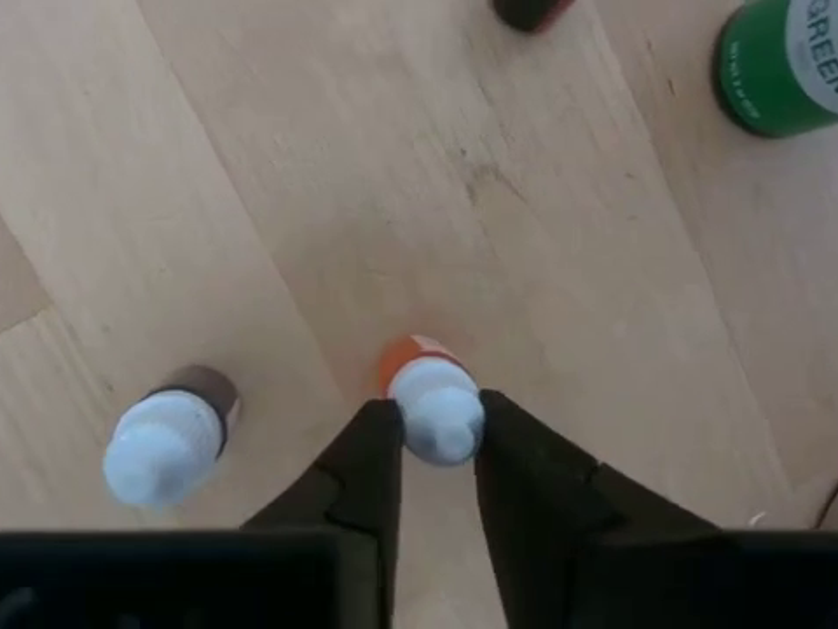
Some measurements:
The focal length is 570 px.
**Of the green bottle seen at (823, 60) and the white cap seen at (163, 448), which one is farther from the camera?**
The green bottle

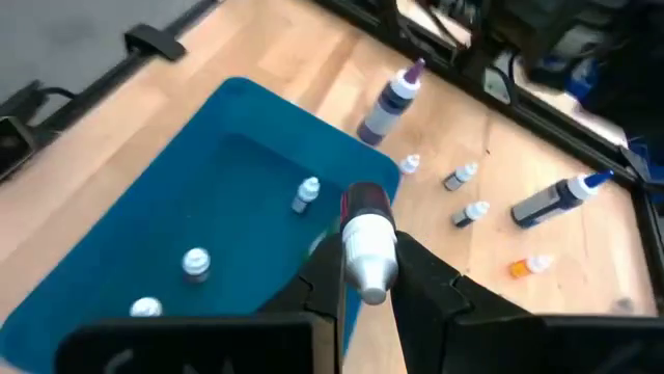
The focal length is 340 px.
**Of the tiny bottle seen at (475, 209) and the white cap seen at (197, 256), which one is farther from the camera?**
The tiny bottle

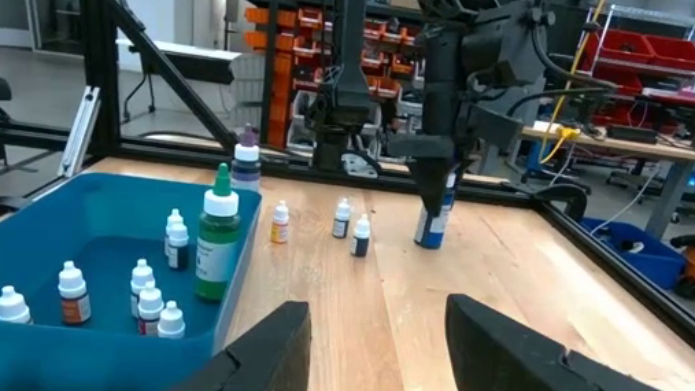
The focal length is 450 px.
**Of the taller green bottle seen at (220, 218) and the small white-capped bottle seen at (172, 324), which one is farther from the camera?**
The taller green bottle

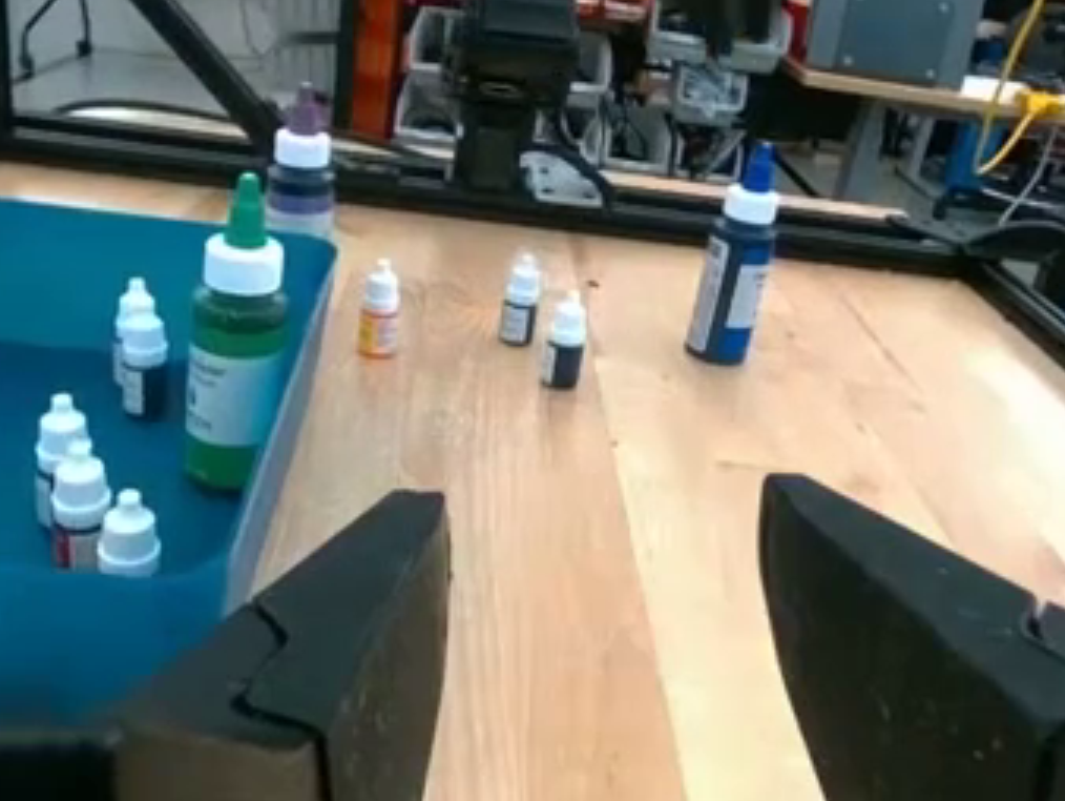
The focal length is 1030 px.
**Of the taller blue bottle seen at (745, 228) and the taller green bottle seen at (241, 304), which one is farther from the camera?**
The taller blue bottle

